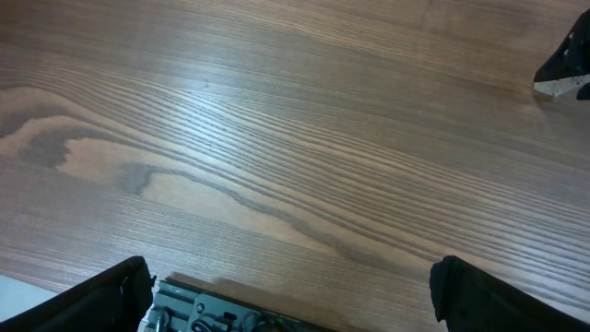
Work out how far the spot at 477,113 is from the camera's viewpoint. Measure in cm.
38.1 centimetres

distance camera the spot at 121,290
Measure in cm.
8.1 centimetres

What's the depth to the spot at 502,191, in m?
0.366 metres

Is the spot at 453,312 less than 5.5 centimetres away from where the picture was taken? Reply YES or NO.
NO

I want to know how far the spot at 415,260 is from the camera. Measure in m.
0.358 metres

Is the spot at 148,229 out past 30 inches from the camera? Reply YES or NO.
NO

